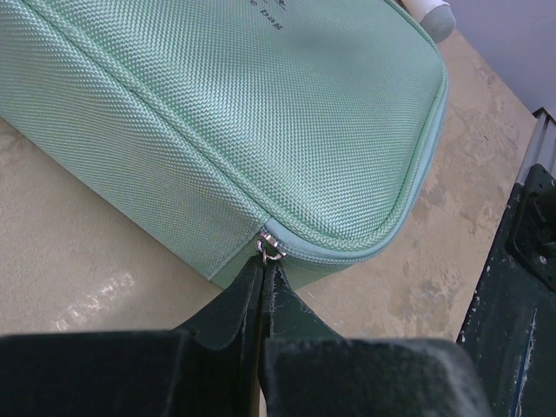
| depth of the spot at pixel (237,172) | 12.7 cm |
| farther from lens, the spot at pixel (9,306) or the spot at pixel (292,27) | the spot at pixel (292,27) |
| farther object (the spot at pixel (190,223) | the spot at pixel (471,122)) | the spot at pixel (471,122) |
